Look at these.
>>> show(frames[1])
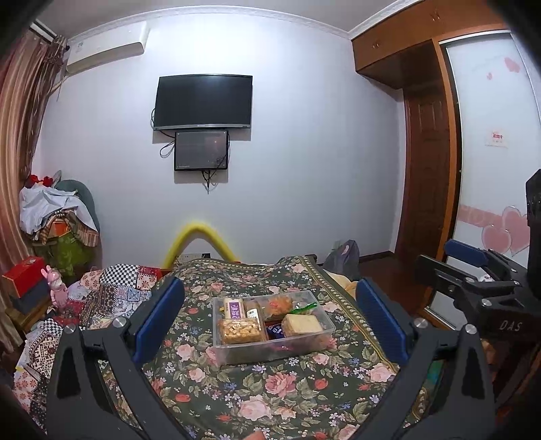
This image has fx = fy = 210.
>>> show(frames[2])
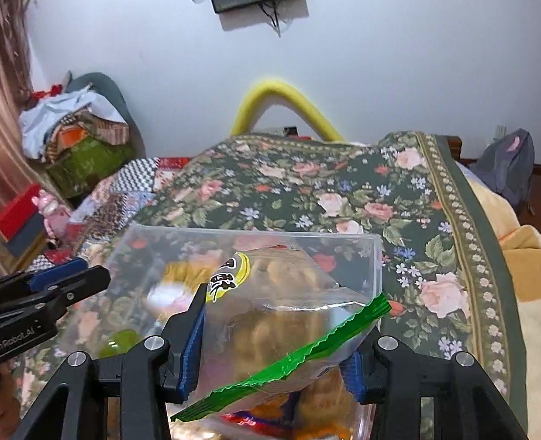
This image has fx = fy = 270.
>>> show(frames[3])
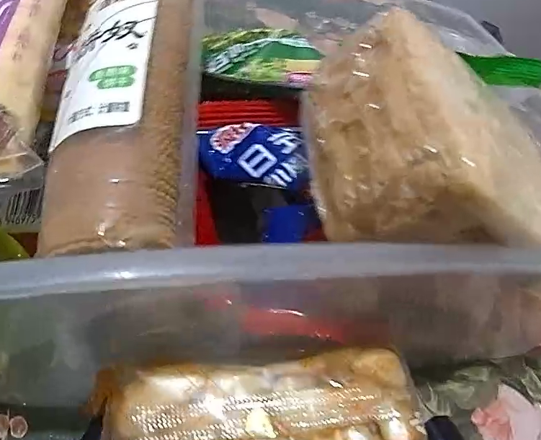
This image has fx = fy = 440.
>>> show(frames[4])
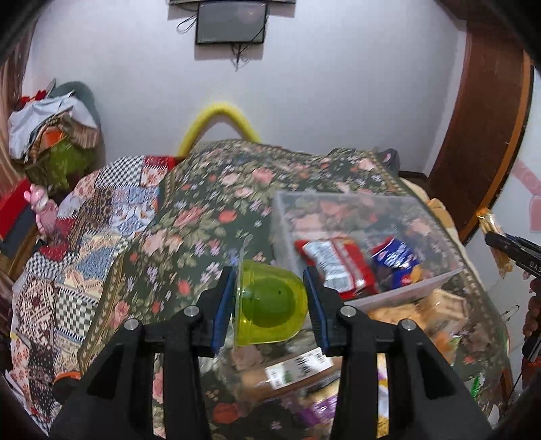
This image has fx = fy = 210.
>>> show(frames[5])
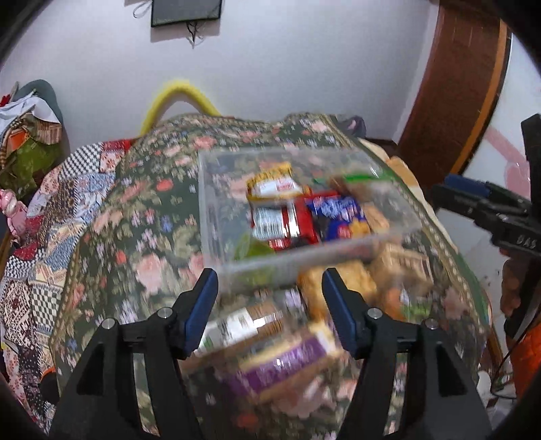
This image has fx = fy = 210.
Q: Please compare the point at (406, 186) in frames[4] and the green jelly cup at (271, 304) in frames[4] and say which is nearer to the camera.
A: the green jelly cup at (271, 304) in frames[4]
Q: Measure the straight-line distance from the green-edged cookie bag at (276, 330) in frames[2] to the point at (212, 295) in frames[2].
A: 0.03 m
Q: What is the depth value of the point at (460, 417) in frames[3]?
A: 0.12 m
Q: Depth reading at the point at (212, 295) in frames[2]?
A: 0.10 m
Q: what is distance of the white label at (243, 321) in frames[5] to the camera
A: 0.16 m
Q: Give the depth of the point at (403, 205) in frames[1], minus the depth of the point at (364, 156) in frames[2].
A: 1.54 m
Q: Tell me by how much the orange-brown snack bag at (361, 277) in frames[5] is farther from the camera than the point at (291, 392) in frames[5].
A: 0.06 m
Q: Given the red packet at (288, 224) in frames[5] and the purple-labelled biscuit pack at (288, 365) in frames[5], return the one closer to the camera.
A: the purple-labelled biscuit pack
